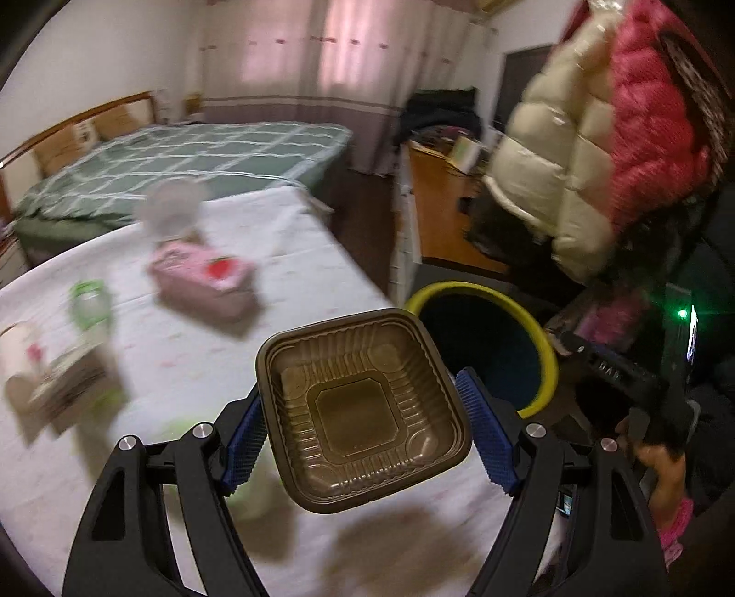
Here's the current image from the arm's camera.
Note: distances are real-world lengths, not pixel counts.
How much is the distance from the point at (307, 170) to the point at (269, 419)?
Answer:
It comes to 119.0 cm.
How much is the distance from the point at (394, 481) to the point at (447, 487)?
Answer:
It comes to 13.5 cm.
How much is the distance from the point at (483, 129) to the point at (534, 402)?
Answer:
It comes to 233.7 cm.
